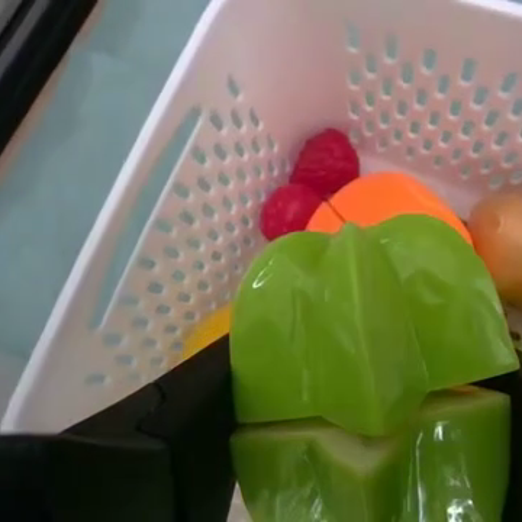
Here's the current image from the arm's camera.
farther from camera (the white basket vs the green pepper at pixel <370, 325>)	The white basket
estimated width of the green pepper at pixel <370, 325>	4.6 centimetres
